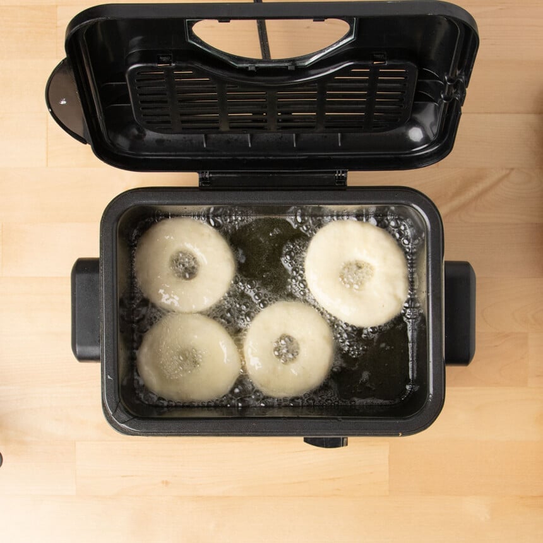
What depth would a depth sensor at the camera report for the fryer basin? Use centimetres. A rough figure will do. Number only.

70

Which is the far one, the fryer side handle seen at [85, 310] or the spot at pixel [529, 340]?

spot at pixel [529, 340]

Measure how far the fryer side handle seen at [85, 310] and the lid vent grille seen at [271, 104] are from each other. Use centimetres. A rough figure will do. Number only.

22

Tell me the distance from the camera to the lid vent grille. Use centimetres. A rough figure will do. Number only.

63

Distance of the pale dough donut seen at [357, 272] from the lens? Use centimetres. A rough figure will do. Number only.

69

The fryer basin seen at [357, 389] is how far from the pale dough donut seen at [357, 272]? Use centimetres. A rough figure will do. Number only.

10

Is the camera more than 99 cm away from the spot at pixel [300, 305]?

nope

